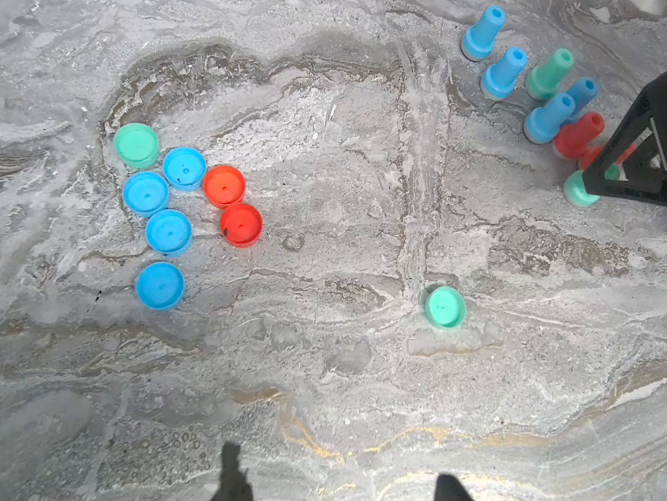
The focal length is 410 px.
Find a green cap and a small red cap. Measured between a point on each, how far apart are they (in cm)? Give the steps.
Green cap: pixel (135, 139), depth ≈ 25.8 cm
Small red cap: pixel (240, 222), depth ≈ 25.5 cm
Offset in the image plane ≈ 8.3 cm
Depth offset = 25.8 − 25.5 = 0.3 cm
Straight-line distance = √(offset in the image plane² + depth offset²) = √(8.3² + 0.3²) = 8.3 cm
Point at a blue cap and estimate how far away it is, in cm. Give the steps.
Location: (160, 285)
Edges: (135, 286), (184, 286)
Apparent span = 184 − 135 = 49 px
Real span ≈ 2.7 cm
Depth = focal length × real span ÷ apparent span = 410 × 2.7 ÷ 49 = 22.6 cm
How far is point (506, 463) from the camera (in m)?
0.26
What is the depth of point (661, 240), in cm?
32.7
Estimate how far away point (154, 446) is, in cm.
22.0
